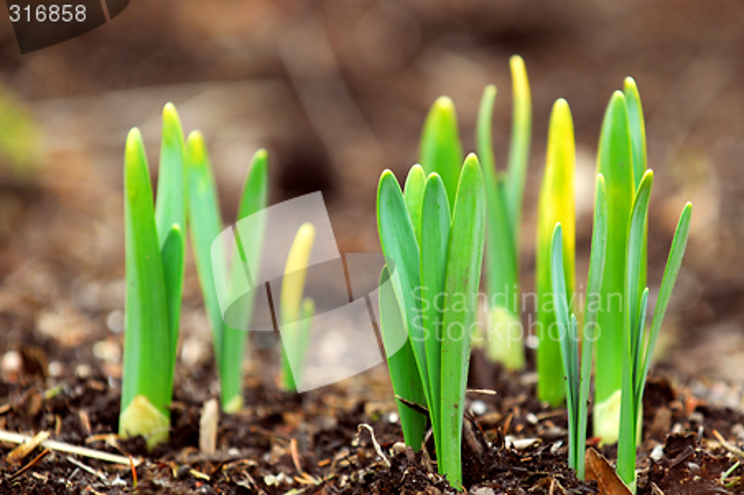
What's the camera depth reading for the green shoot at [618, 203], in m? About 0.251 m
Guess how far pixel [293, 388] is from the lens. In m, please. About 0.339 m
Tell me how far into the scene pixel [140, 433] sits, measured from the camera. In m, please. About 0.274 m
